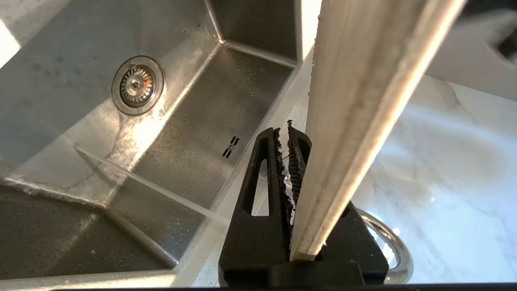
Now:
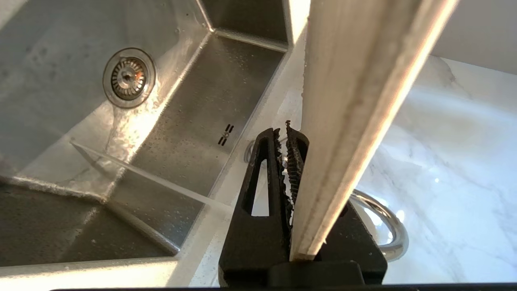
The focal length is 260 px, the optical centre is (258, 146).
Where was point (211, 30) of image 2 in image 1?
[221, 42]
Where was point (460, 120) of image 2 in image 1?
[464, 144]
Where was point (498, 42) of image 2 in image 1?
[502, 70]
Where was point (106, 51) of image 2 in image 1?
[117, 58]
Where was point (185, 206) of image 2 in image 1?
[186, 218]
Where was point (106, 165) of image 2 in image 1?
[107, 172]
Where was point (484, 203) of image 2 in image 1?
[486, 229]
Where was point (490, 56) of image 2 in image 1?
[494, 83]
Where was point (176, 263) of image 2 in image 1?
[174, 277]
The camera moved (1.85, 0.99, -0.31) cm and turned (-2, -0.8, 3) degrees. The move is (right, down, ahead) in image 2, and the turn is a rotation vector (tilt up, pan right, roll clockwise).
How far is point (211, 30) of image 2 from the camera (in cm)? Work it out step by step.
Match in image 1: (221, 42)
Lens distortion: small
Corrected for the turn = (221, 42) rotated by (2, 0.8, -3) degrees = (218, 34)
Parallax in x = 218 - 211 = 7 px, too small to triangulate
Depth by eye ≈ 63.0 cm
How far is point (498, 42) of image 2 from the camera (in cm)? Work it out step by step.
Match in image 1: (502, 70)
Lens distortion: too large to triangulate
Depth by eye ≈ 55.1 cm
